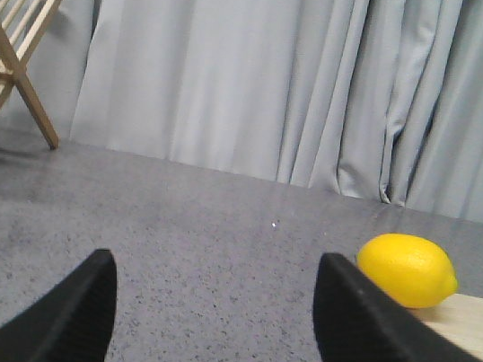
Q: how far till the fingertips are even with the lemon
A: Around 0.240 meters
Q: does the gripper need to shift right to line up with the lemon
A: Yes
